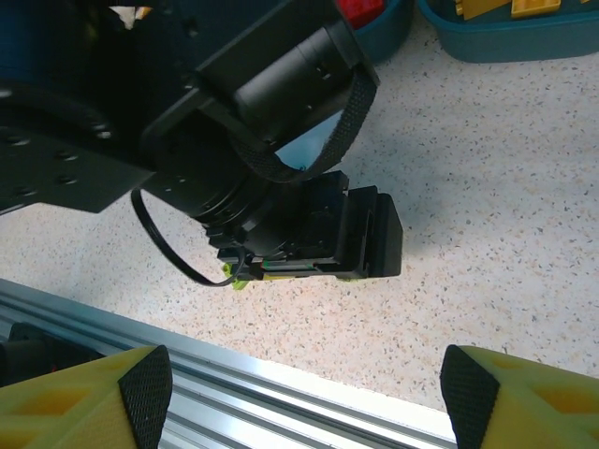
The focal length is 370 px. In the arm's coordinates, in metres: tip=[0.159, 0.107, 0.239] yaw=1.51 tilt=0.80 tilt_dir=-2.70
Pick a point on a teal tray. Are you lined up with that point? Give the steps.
Teal tray: pixel (566, 33)
Spot straight below the gripper: (433, 325)
Gap right in the image ≈ 0.108 m
Gap up in the image ≈ 0.193 m
Image right, in the arm's axes = (cos(yaw), sin(yaw)) = (cos(1.51), sin(1.51)) = (0.061, 0.998)
Image up, in the arm's axes = (-sin(yaw), cos(yaw)) = (-0.998, 0.061)
Move = gap right * image right + gap up * image up = 0.108 * (0.061, 0.998) + 0.193 * (-0.998, 0.061) = (-0.186, 0.120) m
New position = tip + move = (0.159, 0.107) + (-0.186, 0.120) = (-0.027, 0.227) m
Length of the move = sqrt((-0.186)^2 + 0.120^2) = 0.221 m
Lined up (within 0.02 m)? 0.221 >= 0.02, so no
